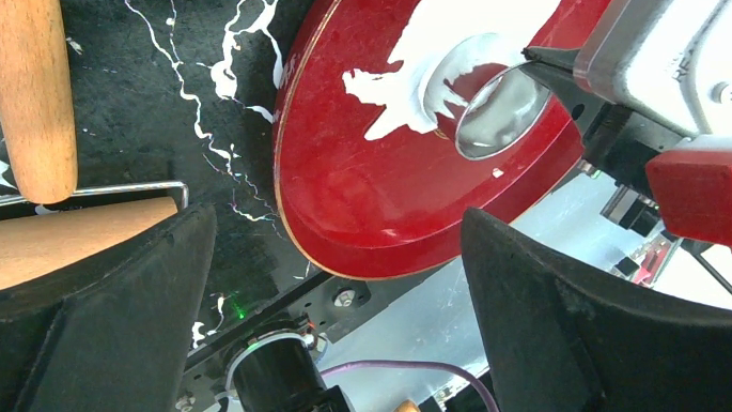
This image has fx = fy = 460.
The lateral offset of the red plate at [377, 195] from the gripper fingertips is 0.028 m to the right.
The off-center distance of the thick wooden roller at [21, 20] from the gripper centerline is 0.099 m to the left.
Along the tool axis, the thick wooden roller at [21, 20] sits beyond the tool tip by 0.044 m.
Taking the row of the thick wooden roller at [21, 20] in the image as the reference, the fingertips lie below it.
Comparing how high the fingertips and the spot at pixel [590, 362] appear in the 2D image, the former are higher.
